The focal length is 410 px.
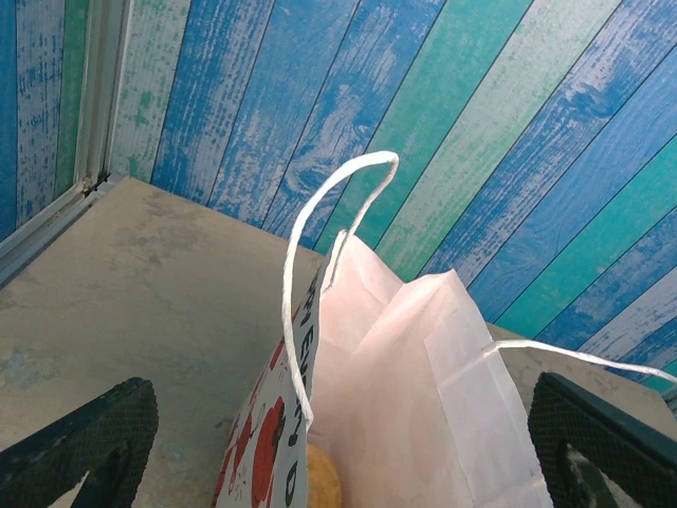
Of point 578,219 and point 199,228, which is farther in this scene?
point 578,219

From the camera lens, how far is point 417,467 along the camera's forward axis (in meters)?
0.28

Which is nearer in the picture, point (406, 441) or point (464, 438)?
point (464, 438)

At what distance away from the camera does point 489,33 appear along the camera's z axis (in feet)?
1.71

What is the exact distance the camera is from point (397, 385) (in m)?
0.32

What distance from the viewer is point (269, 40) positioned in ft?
1.75

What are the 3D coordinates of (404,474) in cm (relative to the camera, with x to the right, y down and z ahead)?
(4.6, 15.7, 29.3)

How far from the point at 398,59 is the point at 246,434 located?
0.48 m

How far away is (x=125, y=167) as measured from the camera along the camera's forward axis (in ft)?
2.11

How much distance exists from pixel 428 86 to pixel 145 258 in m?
0.44

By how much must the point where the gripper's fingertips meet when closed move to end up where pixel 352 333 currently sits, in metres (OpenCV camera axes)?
(0.009, 0.025, 0.210)

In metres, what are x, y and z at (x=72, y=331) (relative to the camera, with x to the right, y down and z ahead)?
(-0.273, 0.079, 0.417)

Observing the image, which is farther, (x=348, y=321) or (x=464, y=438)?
(x=348, y=321)

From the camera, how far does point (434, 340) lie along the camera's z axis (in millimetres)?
292

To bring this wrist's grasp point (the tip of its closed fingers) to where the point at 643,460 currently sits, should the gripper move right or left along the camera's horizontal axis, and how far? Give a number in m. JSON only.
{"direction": "right", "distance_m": 0.044}

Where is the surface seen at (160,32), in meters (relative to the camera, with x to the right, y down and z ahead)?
(-0.234, -0.289, 0.531)

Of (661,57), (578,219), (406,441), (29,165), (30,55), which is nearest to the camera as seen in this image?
(406,441)

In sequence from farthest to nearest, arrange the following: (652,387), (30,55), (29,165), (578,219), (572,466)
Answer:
1. (652,387)
2. (578,219)
3. (29,165)
4. (30,55)
5. (572,466)

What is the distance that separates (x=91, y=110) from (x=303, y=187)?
31.2 centimetres

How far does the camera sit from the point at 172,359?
1.456 feet

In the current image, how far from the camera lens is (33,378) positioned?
371 mm

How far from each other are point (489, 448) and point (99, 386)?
0.35 meters

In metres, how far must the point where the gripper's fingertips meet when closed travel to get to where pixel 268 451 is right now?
0.15

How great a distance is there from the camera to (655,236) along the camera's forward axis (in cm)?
67.2

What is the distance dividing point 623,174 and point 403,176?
330 mm

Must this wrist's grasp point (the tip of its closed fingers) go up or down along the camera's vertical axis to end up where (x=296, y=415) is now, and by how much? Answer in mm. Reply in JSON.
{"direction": "down", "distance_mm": 39}

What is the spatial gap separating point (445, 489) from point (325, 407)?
0.456 ft
